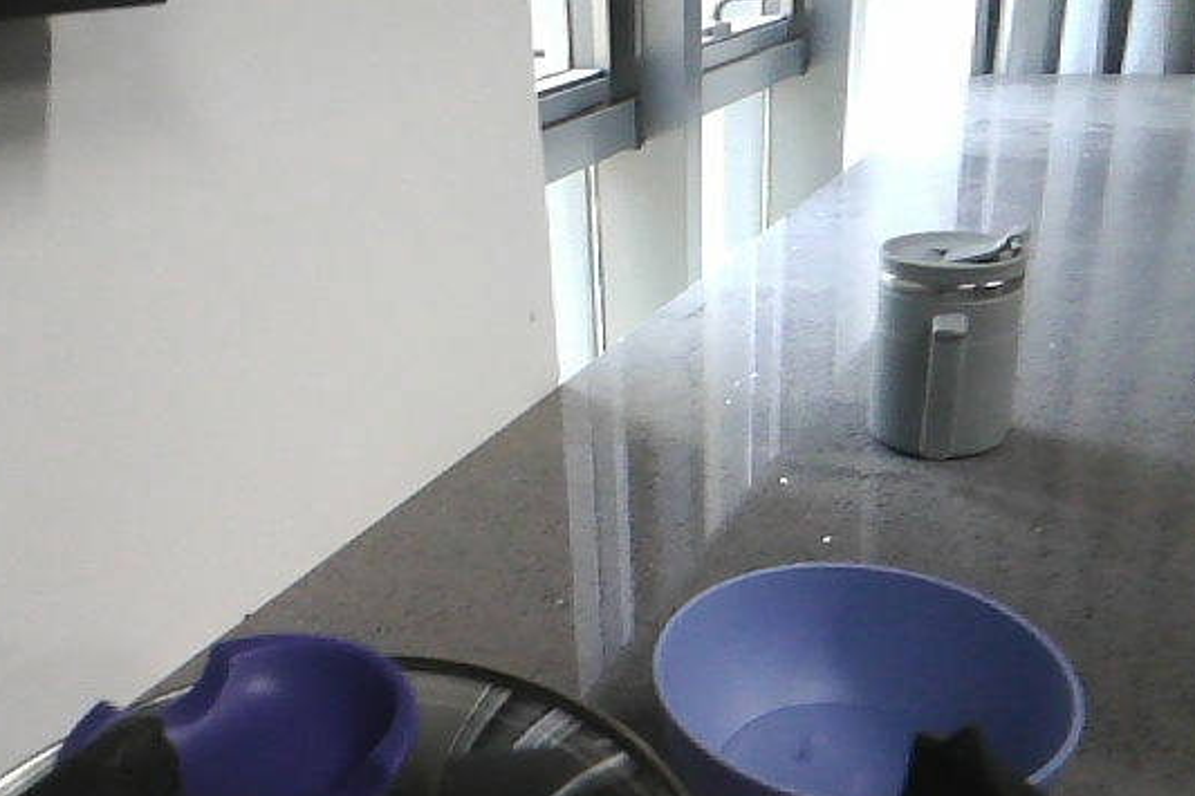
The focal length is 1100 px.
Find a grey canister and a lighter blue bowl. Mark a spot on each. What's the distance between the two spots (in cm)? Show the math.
Grey canister: pixel (951, 285), depth ≈ 64.8 cm
Lighter blue bowl: pixel (801, 678), depth ≈ 46.7 cm
Difference across the image ≈ 23.6 cm
Depth difference = 64.8 - 46.7 = 18.1 cm
Total distance = sqrt(difference across the image^2 + depth difference^2) = sqrt(23.6^2 + 18.1^2) = 29.7 cm
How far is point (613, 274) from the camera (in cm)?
167.3
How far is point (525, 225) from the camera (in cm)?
74.4
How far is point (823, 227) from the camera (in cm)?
119.1
